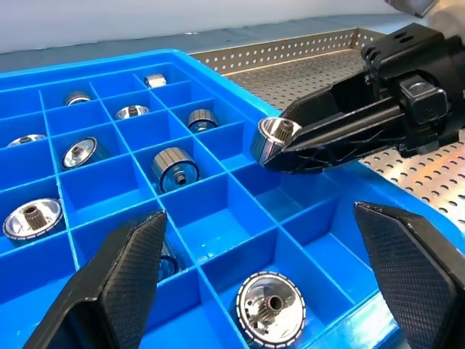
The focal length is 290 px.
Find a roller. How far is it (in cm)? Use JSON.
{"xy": [270, 313], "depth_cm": 13.8}
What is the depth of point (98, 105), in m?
0.268
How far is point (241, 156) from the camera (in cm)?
26.5
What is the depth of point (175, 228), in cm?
15.9
